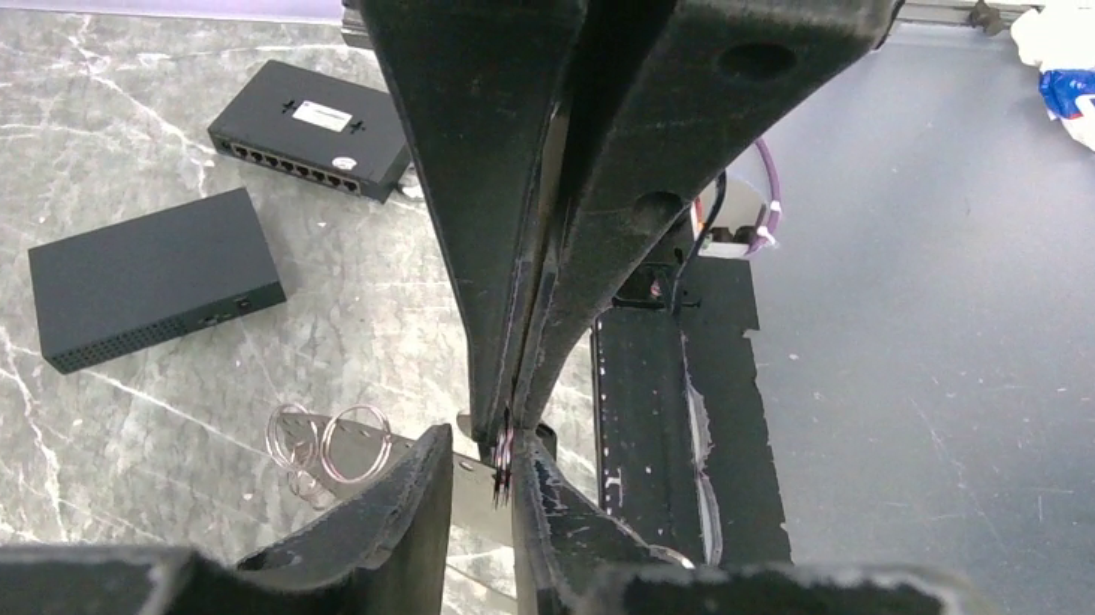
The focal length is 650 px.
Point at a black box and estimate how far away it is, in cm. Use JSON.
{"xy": [138, 283], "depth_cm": 45.2}
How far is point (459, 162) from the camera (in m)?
0.088
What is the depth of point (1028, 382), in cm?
47.5
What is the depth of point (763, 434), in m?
0.442
